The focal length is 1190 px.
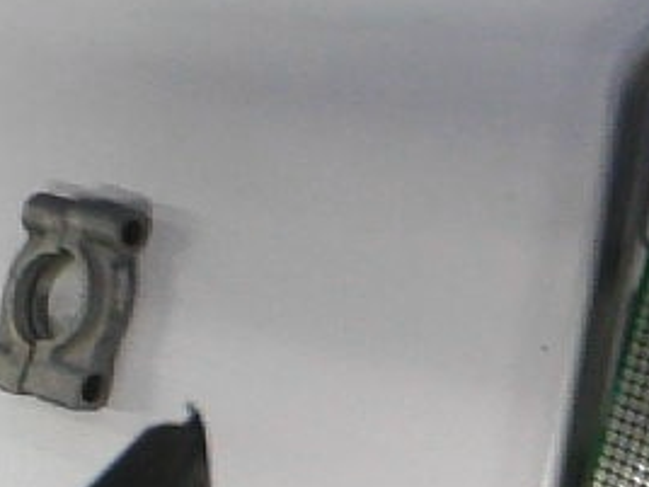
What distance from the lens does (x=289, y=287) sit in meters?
0.288

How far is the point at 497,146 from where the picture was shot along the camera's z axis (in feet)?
0.849

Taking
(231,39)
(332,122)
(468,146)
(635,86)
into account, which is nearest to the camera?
(635,86)

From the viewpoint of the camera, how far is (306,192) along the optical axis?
0.289 m

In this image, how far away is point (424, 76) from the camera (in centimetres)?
27.2

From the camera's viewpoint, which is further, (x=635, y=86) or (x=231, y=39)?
(x=231, y=39)

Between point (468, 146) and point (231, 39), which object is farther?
point (231, 39)

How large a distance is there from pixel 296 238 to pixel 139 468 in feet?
0.612

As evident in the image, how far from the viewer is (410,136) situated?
27.3cm

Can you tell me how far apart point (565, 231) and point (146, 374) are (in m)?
0.121

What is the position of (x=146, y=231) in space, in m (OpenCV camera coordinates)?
(-0.046, -0.003, 0.317)

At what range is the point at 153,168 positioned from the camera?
0.320 m

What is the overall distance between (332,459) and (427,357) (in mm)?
33

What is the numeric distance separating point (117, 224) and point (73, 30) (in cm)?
6.9

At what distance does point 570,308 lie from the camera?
0.798 feet

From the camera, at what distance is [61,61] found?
1.140ft

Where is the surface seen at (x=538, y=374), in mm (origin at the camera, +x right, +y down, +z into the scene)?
(44, 27, 246)

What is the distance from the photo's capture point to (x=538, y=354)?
9.72 inches

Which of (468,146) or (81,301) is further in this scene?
(81,301)

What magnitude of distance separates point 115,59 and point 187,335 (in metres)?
0.083

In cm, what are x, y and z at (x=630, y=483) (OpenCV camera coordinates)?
(5.9, 4.6, 22.8)

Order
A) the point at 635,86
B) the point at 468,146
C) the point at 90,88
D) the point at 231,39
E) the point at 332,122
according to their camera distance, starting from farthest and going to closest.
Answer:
the point at 90,88, the point at 231,39, the point at 332,122, the point at 468,146, the point at 635,86
